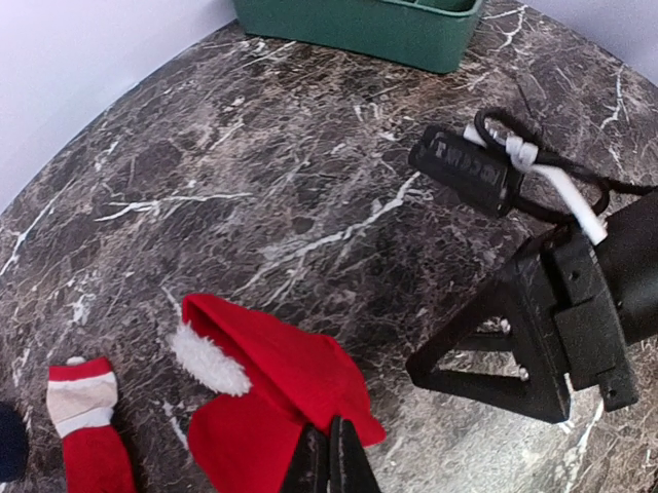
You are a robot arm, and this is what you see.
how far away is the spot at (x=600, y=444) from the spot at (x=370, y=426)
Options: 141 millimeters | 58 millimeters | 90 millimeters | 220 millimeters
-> 220 millimeters
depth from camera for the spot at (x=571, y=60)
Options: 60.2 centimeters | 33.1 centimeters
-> 33.1 centimeters
